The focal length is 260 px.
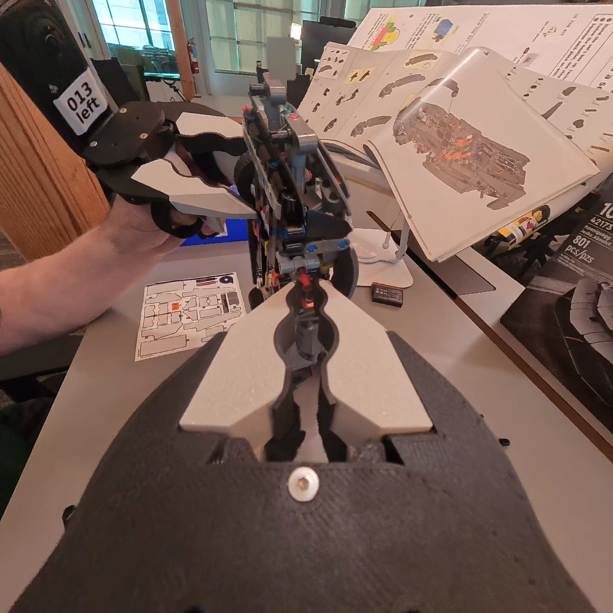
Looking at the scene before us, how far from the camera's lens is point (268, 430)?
71 millimetres

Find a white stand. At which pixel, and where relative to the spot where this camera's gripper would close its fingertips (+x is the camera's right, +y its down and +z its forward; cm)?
(388,268), offset (16.5, -6.1, 36.6)

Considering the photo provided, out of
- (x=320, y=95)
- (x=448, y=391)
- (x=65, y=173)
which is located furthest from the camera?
(x=65, y=173)

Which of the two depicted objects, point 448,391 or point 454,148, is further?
point 454,148

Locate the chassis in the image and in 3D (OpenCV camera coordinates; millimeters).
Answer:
(285,172), at (-9, -60, 115)

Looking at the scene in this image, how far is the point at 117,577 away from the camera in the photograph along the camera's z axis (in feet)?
0.127

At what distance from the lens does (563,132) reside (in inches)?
12.22

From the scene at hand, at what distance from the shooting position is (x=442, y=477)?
54mm

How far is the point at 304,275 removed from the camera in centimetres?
13.7

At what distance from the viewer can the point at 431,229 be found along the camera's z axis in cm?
34.5

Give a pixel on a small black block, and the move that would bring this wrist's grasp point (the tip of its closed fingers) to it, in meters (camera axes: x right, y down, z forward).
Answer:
[387,295], offset (0.140, -0.004, 0.294)

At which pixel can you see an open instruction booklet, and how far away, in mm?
[464,149], 343 mm

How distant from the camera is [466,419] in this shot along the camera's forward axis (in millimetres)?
65

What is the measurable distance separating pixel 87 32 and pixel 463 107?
6285mm

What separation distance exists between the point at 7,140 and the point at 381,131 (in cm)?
69.6

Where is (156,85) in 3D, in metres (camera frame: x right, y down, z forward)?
(-2.671, -3.943, 4.593)

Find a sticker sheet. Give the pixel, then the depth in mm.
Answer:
(189,315), 393 mm

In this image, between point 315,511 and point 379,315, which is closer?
point 315,511

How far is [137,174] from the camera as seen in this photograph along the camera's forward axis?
0.196 metres

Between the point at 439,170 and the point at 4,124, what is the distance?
30.31 inches

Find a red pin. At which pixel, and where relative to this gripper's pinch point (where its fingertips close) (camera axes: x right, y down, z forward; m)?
[304,282], offset (-0.001, 0.002, -0.017)

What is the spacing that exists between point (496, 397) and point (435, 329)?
121 mm

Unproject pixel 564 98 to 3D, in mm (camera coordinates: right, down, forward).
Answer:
(317, -254, 315)
